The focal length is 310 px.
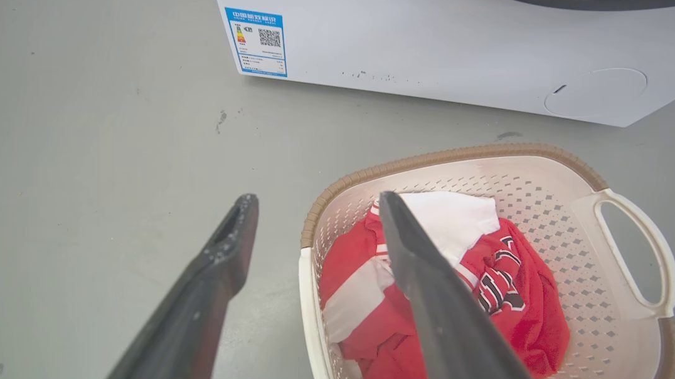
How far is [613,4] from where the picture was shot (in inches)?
9.59

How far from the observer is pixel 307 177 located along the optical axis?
0.441m

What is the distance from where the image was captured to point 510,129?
1.609 feet

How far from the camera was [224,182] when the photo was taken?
432 mm

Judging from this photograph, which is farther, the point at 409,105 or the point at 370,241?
the point at 409,105

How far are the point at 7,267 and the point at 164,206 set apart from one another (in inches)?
8.48

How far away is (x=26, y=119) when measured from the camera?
0.446 meters

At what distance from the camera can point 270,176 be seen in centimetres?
43.9

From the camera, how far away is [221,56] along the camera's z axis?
50.6 centimetres

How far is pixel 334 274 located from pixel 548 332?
24.7 cm

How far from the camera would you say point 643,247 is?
43.9cm

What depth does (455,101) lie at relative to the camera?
0.468 meters

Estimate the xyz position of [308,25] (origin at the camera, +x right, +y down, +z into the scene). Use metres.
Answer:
(-0.034, -0.197, 0.362)

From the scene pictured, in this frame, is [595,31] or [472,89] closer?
[595,31]

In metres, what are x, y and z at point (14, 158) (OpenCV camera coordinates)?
(-0.484, -0.045, 0.423)

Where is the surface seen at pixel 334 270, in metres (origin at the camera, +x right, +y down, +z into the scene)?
(-0.003, 0.087, 0.332)

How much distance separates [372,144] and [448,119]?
13.2 centimetres

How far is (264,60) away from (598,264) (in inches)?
18.16

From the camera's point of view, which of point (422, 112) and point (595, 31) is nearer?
point (595, 31)

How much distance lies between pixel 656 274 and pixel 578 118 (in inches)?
9.66

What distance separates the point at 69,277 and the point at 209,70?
359 mm
